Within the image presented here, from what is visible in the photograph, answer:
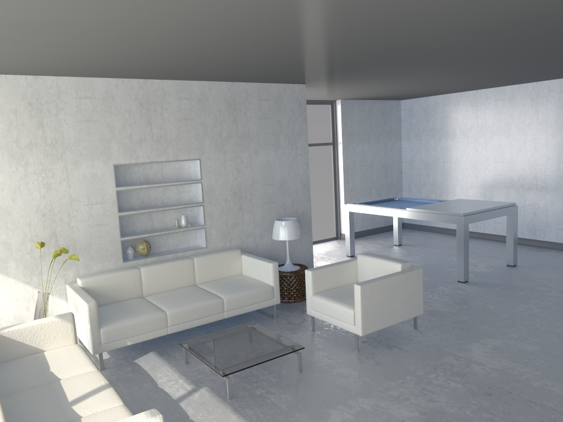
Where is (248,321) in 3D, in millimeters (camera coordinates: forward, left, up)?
(4995, 335, -1135)

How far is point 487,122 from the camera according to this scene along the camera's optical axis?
7964mm

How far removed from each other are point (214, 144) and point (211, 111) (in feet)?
1.17

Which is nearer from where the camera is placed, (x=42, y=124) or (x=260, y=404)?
(x=260, y=404)

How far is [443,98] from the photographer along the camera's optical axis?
860 centimetres

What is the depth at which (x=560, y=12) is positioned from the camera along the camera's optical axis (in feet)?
9.95

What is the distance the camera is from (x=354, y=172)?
8.83 metres

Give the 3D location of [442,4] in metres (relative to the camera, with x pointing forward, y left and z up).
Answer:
(2.69, -0.89, 1.14)

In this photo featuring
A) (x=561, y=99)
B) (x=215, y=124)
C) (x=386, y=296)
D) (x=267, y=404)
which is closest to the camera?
(x=267, y=404)

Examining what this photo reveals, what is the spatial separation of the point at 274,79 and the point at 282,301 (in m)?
2.49

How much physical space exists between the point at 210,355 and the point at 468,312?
2.70 m

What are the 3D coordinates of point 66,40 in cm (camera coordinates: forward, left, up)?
(308, 136, 107)

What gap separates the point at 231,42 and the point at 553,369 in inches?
133

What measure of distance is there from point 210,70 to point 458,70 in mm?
2814

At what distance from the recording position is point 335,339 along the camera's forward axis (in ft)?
14.6

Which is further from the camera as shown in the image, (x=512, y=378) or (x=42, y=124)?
(x=42, y=124)

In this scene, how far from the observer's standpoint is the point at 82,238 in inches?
183

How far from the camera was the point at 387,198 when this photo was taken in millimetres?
7860

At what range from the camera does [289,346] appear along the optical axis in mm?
3869

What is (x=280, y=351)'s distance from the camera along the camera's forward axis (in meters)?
3.79

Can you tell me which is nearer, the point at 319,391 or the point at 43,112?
the point at 319,391

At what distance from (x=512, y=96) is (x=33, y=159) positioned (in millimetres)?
6760

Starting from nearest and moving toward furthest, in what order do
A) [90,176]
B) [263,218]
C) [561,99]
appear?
[90,176], [263,218], [561,99]
